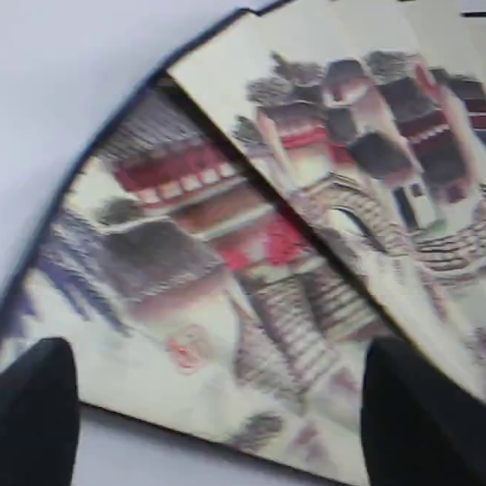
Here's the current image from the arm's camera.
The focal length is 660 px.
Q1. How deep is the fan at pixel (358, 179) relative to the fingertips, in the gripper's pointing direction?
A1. About 0.186 m.

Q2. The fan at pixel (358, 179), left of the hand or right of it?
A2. Right.

